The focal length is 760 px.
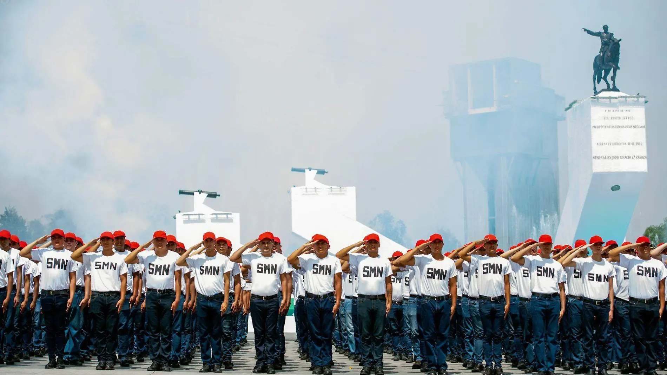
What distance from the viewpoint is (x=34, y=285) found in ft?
41.3

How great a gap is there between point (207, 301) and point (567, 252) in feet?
20.5

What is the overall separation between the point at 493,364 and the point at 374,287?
2.69 m

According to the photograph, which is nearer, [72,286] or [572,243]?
[72,286]

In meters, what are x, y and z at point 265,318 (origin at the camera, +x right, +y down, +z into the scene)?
(-1.01, 1.96, 11.44)

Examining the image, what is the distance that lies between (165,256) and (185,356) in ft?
7.90

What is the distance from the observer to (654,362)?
11.7m

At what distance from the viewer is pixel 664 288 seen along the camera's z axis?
11867mm

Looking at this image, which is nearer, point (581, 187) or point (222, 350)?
point (222, 350)

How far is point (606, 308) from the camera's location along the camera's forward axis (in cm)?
1184

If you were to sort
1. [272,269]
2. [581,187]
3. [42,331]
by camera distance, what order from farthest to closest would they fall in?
[581,187] → [42,331] → [272,269]

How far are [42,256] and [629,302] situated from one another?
9146mm

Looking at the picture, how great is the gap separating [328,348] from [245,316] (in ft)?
22.2

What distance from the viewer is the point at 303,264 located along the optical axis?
11.5 meters

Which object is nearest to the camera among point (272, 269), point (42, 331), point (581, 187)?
point (272, 269)

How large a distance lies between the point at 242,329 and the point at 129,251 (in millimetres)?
5652

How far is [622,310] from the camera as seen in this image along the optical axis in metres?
12.0

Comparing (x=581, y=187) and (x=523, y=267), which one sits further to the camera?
(x=581, y=187)

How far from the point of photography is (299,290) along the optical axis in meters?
13.6

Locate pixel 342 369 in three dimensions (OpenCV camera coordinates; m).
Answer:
(0.14, 3.07, 12.86)

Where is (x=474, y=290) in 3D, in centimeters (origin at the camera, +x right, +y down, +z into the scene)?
(221, 162, 1195)

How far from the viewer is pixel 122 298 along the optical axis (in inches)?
457

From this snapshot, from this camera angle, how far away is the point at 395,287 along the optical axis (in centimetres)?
1472
